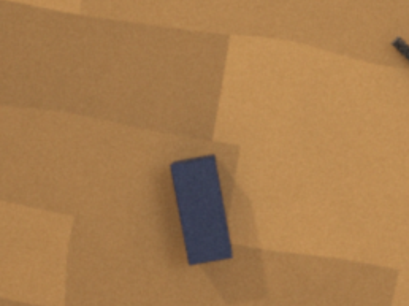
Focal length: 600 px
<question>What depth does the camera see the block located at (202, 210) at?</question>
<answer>approximately 29.3 centimeters</answer>
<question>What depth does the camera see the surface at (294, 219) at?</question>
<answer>approximately 32.2 centimeters</answer>
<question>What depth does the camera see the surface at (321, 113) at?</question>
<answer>approximately 31.9 centimeters</answer>
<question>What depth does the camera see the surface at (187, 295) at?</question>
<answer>approximately 32.6 centimeters</answer>
